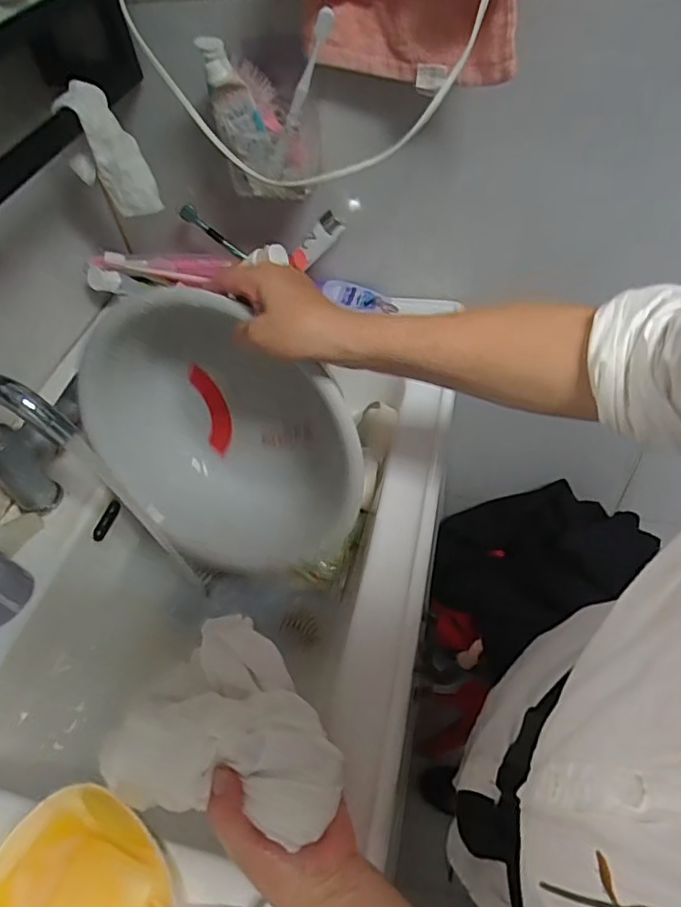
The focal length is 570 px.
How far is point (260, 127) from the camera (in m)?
0.562
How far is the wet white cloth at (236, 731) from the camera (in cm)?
38.4
